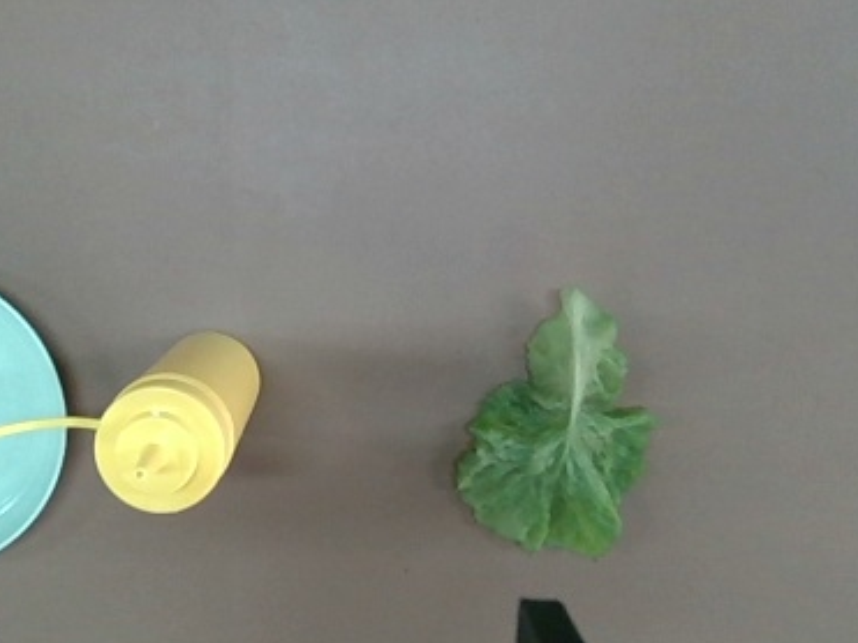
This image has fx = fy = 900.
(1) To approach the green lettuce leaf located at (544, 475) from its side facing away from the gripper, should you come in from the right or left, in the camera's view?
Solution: right
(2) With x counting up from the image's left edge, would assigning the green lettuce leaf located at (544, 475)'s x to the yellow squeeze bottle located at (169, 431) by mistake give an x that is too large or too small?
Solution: too large
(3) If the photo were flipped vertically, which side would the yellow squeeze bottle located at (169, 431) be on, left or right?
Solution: left
